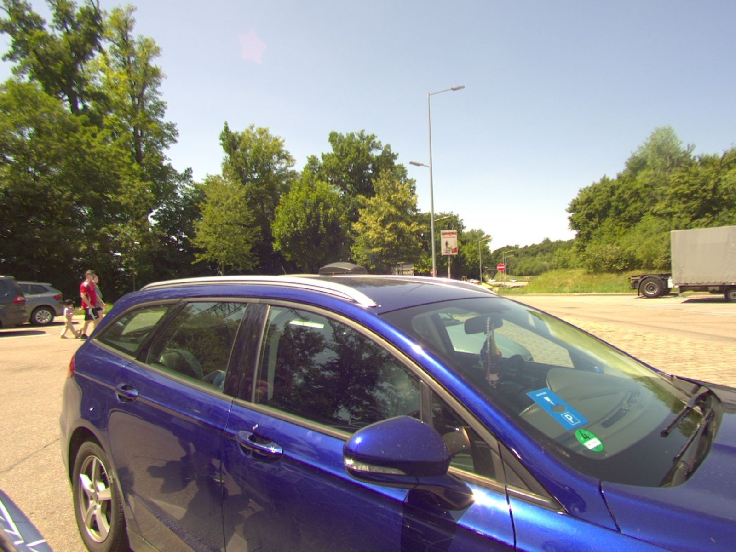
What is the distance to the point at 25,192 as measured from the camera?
901 inches

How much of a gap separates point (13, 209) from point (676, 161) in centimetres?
5054

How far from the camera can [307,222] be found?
1365 inches

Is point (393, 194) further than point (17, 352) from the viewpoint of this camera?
Yes

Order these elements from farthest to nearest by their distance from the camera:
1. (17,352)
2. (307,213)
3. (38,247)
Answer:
(307,213)
(38,247)
(17,352)

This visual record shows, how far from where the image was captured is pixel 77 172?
29883 mm

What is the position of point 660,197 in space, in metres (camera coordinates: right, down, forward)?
(28.75, -7.49, 45.39)

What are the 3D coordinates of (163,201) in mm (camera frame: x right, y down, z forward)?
(-17791, -6317, 39789)

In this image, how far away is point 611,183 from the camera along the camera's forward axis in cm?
4995

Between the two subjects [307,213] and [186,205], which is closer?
[307,213]

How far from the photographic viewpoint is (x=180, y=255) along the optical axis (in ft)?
125

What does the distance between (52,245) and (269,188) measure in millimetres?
27028

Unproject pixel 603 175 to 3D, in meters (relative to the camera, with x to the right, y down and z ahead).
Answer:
(24.65, -10.16, 48.22)

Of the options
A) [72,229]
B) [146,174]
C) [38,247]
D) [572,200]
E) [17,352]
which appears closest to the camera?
[17,352]

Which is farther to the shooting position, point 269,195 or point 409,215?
point 269,195

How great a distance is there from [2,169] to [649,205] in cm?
5361

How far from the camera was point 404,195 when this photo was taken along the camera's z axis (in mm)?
24492

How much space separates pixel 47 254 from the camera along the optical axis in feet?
79.6

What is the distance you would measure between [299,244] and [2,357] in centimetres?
2922

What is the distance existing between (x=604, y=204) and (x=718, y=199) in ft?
36.9

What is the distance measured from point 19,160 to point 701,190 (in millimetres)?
47818

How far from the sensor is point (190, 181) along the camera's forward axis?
47467 mm

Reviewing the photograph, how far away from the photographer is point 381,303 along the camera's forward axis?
2.58 metres
